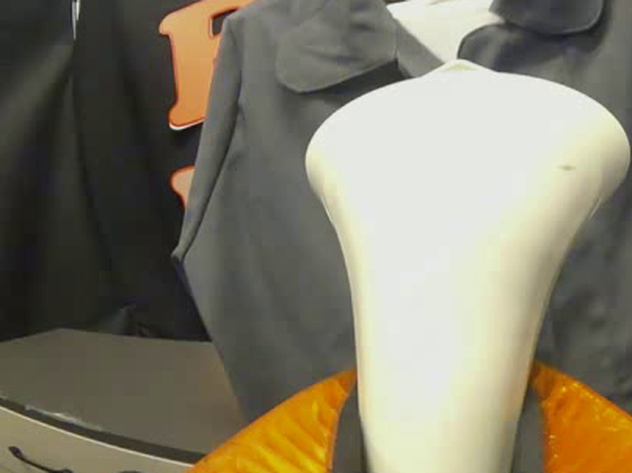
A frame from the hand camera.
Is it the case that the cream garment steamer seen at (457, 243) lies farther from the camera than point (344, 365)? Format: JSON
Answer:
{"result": false}
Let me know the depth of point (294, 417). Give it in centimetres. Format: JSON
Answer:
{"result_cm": 11.8}
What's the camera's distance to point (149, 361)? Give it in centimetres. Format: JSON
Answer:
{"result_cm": 62.5}
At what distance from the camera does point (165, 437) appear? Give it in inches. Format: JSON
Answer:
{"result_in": 15.7}
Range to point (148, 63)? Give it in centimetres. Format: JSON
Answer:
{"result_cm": 111.9}
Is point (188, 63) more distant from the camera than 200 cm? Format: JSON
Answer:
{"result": false}
